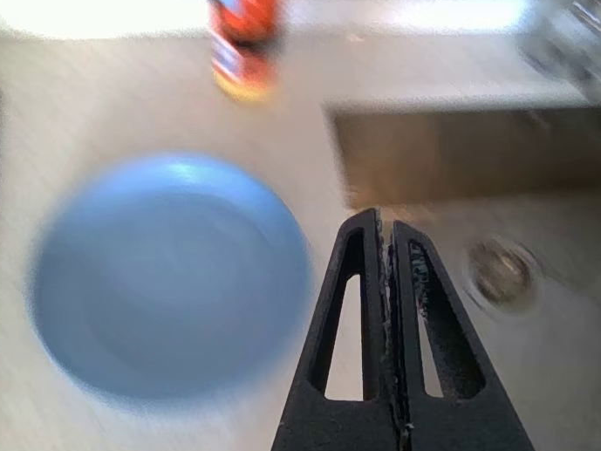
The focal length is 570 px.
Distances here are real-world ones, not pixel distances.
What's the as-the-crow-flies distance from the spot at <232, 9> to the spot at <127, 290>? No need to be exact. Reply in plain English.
distance from the spot at <232, 9> to the spot at <127, 290> is roughly 24 cm
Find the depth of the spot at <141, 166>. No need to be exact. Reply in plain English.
Looking through the camera, the spot at <141, 166> is about 47 cm away.
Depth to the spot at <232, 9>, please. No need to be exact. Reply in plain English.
The image puts the spot at <232, 9> at a depth of 47 cm.
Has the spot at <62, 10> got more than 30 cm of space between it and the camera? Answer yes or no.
yes
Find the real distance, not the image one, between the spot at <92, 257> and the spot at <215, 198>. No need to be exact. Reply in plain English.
The distance separating the spot at <92, 257> and the spot at <215, 198> is roughly 11 cm.
